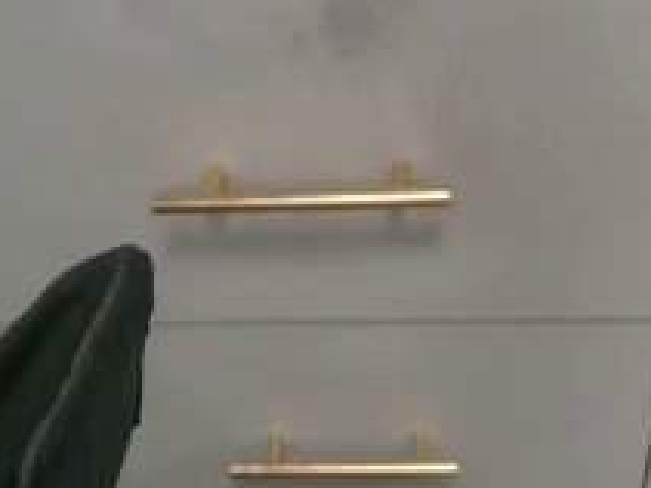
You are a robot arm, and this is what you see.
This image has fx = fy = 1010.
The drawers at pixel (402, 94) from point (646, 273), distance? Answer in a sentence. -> They're about 0.184 m apart.
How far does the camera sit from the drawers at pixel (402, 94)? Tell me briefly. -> Maybe 0.507 m.
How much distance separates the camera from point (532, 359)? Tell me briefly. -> Somewhere near 0.627 m.
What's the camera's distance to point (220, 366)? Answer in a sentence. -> It's 0.653 m away.
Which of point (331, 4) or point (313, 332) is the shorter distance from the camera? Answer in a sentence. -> Point (331, 4) is the nearer one.
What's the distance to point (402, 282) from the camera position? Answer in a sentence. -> It's 0.593 m away.
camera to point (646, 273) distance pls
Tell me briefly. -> 0.571 m.
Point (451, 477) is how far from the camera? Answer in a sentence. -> It's about 0.717 m away.
